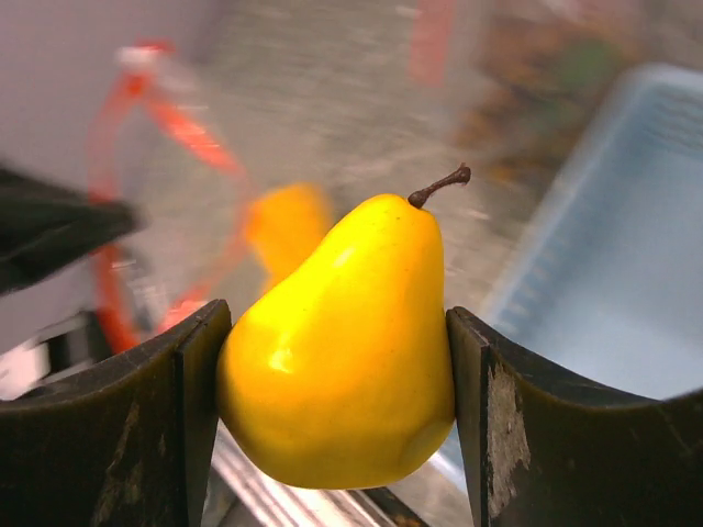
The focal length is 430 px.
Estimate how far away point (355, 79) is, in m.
0.50
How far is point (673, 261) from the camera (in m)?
0.31
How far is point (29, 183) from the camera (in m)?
0.26
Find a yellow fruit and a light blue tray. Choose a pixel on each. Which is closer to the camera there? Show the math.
Yellow fruit: at (335, 390), depth ≈ 10.5 cm
Light blue tray: at (601, 291), depth ≈ 33.2 cm
Depths: 10.5 < 33.2
Closer: yellow fruit
